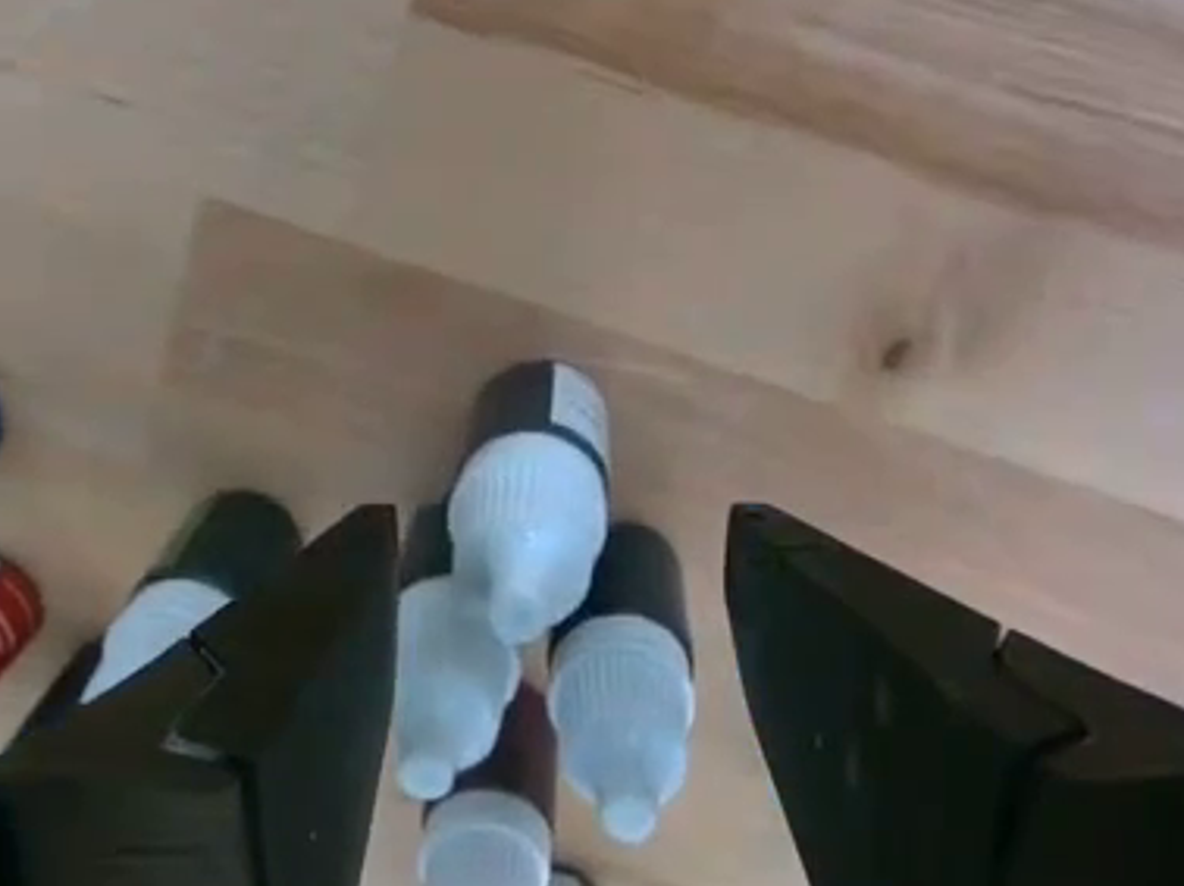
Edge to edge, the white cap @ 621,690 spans 15 mm.
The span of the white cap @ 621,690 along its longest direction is 25 mm.
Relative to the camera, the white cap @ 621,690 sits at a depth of 115 mm.
